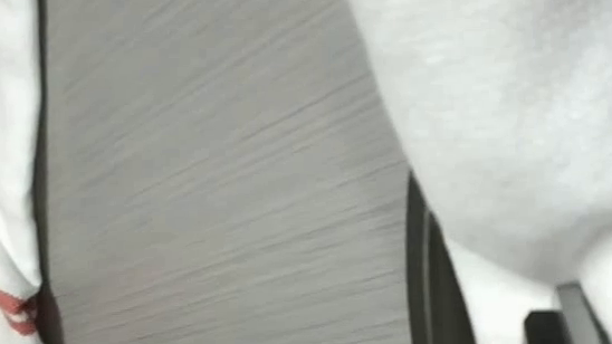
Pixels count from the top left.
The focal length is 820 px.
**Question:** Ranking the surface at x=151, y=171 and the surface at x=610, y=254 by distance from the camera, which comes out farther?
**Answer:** The surface at x=151, y=171.

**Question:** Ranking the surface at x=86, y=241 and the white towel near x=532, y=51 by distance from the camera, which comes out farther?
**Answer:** The surface at x=86, y=241.

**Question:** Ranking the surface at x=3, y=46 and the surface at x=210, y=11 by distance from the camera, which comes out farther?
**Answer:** The surface at x=3, y=46.

